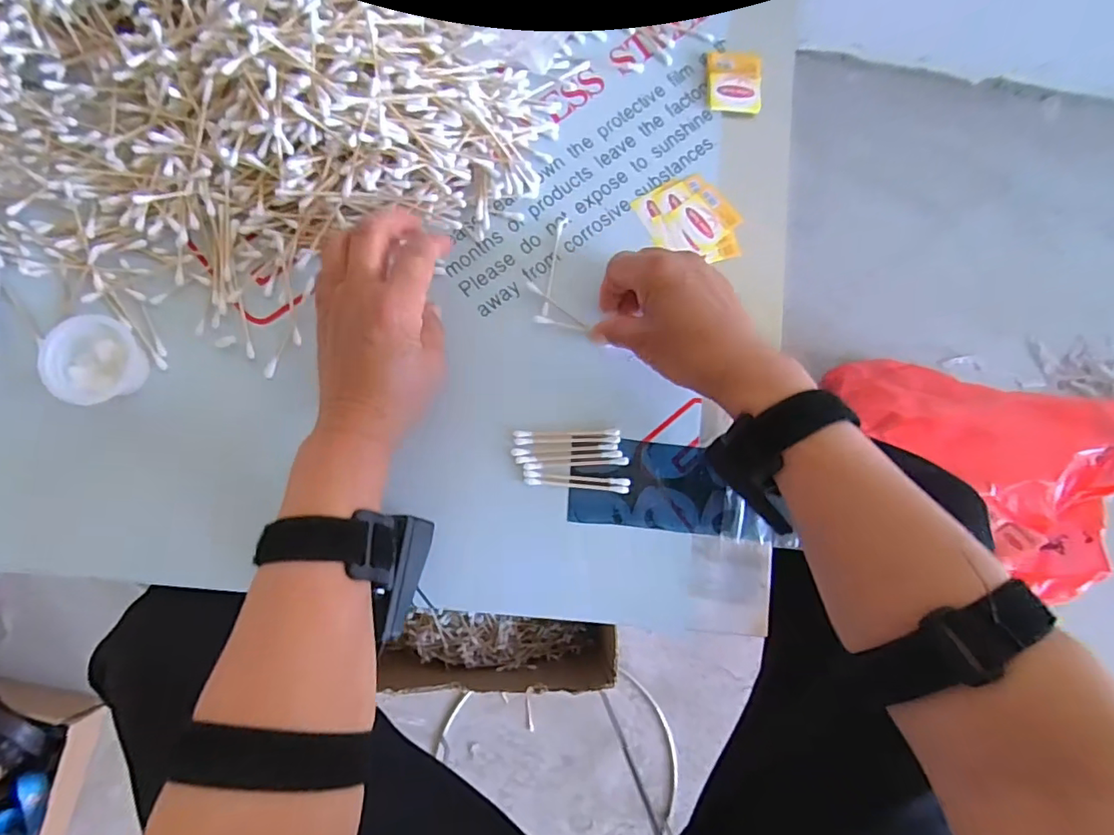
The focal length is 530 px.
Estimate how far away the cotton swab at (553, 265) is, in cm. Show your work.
Opposite edges: (564, 217), (548, 313)
Real span ≈ 7.1 cm
Span in the image = sqrt((564 - 548)^2 + (313 - 217)^2) = 97 px
Distance from the camera = focal length * real span / span in the image = 530 * 7.1 / 97 = 38.8 cm
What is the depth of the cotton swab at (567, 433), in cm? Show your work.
Opposite edges: (512, 435), (620, 433)
Real span ≈ 7.5 cm
Span in the image = sqrt((620 - 512)^2 + (435 - 433)^2) = 108 px
Distance from the camera = focal length * real span / span in the image = 530 * 7.5 / 108 = 36.8 cm
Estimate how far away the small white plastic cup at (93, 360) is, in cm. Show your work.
Opposite edges: (37, 360), (149, 360)
Real span ≈ 7.0 cm
Span in the image = 149 - 37 = 112 px
Distance from the camera = focal length * real span / span in the image = 530 * 7.0 / 112 = 33.1 cm
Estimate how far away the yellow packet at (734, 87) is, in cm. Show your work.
Opposite edges: (734, 51), (734, 115)
Real span ≈ 4.9 cm
Span in the image = 115 - 51 = 64 px
Distance from the camera = focal length * real span / span in the image = 530 * 4.9 / 64 = 40.6 cm
